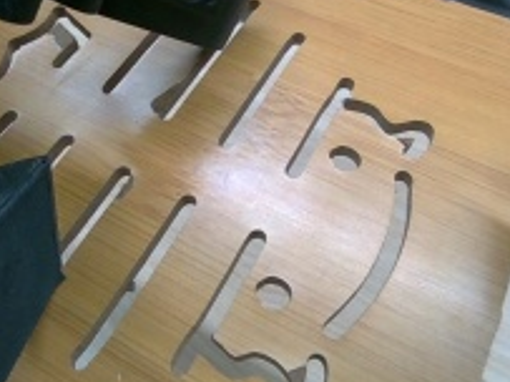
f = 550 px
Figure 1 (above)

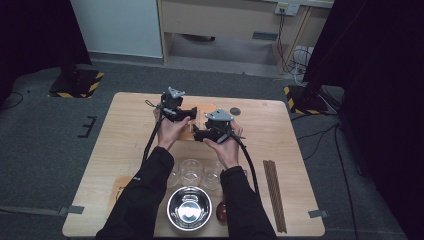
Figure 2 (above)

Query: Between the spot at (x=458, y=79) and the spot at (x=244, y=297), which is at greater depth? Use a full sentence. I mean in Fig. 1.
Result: Comparing the spot at (x=244, y=297) and the spot at (x=458, y=79), the more distant object is the spot at (x=458, y=79).
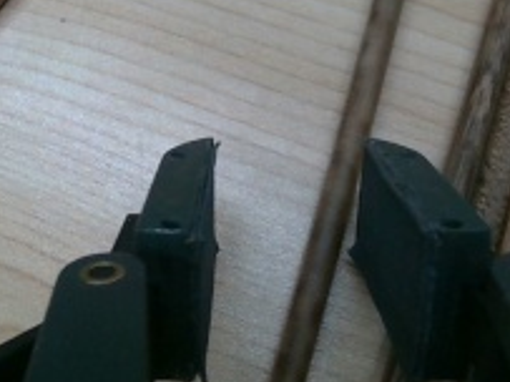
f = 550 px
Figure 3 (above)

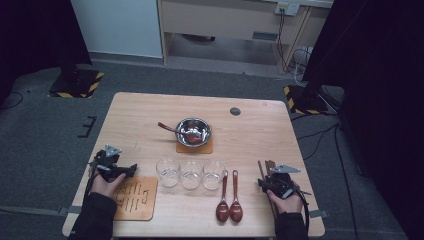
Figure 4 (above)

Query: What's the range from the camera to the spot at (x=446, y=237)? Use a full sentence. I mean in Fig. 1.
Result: From where the picture was taken, the spot at (x=446, y=237) is about 3.7 inches away.
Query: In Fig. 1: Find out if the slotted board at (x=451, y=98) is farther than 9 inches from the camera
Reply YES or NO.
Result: NO
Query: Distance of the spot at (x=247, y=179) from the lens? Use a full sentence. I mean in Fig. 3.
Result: Relative to the camera, the spot at (x=247, y=179) sits at a depth of 4.7 inches.
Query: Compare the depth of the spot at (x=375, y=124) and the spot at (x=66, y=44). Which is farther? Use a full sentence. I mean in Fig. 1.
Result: Between the spot at (x=375, y=124) and the spot at (x=66, y=44), the one lying at greater depth is the spot at (x=66, y=44).
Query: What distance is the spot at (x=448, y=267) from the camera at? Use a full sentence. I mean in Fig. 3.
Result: By my estimate, the spot at (x=448, y=267) is 2.8 inches from the camera.
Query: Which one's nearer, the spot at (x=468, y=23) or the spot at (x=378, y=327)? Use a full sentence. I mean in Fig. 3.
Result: Of the two, the spot at (x=468, y=23) and the spot at (x=378, y=327), the one nearest the camera is the spot at (x=378, y=327).
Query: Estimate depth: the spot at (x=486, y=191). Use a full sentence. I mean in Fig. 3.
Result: Measured from the camera, the spot at (x=486, y=191) is 4.4 inches away.
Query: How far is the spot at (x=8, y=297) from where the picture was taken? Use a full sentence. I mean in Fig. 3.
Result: The image puts the spot at (x=8, y=297) at a depth of 4.4 inches.
